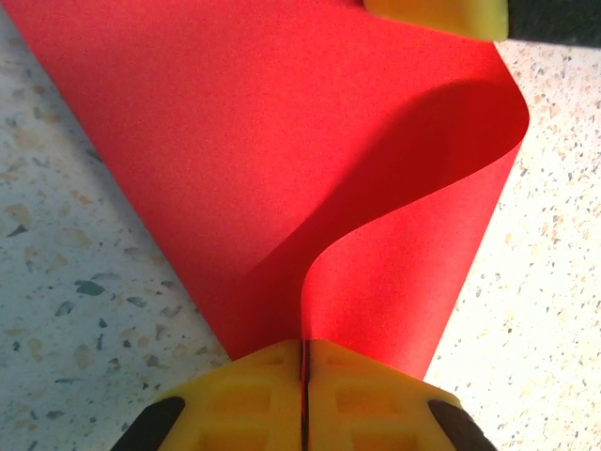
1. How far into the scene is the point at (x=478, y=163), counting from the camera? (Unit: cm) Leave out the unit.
10.9
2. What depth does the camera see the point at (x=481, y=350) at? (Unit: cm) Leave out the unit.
13.2
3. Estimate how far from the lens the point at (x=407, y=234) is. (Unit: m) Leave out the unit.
0.101
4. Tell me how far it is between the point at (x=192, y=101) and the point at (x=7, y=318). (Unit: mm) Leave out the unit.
54
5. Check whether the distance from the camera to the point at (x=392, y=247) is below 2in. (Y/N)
N.
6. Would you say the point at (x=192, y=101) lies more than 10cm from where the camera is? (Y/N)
N.
